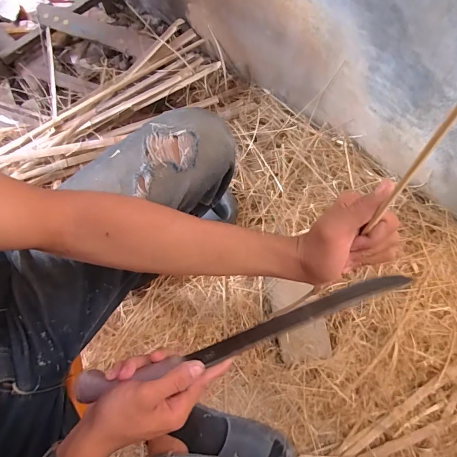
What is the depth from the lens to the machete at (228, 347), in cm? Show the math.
Opposite edges: (74, 392), (408, 283)
Physical span across the view ≈ 41.1 cm
Span in the image = sqrt((408 - 74)^2 + (392 - 283)^2) = 351 px
Focal length ≈ 350 px
Distance from the camera = focal length * physical span / span in the image = 350 * 41.1 / 351 = 41.0 cm
